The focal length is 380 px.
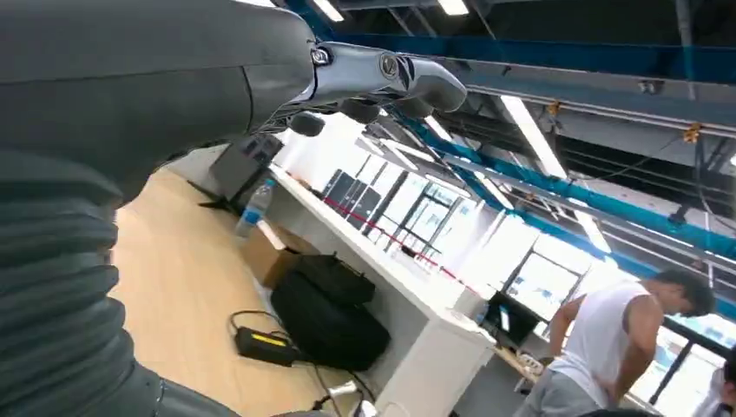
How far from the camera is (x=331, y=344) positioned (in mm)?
762

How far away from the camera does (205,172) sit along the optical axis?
5.262 feet
